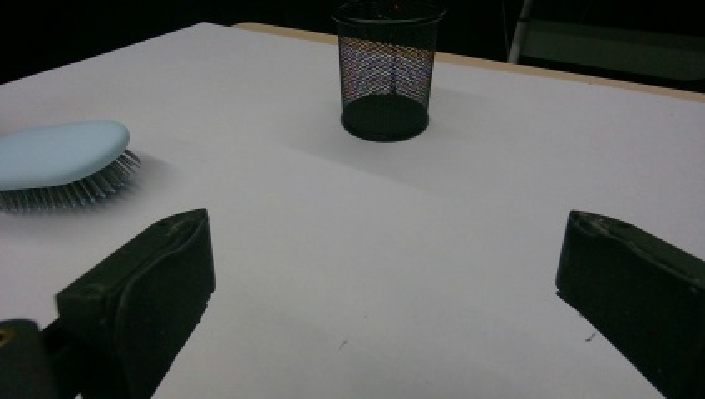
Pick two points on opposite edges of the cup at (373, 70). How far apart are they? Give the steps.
Real span: about 7.5 cm
Endpoints: (340, 70), (431, 70)
Span in pixels = 431 - 340 = 91 px
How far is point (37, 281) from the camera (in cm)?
21.1
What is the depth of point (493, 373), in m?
0.164
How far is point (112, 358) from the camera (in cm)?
5.5
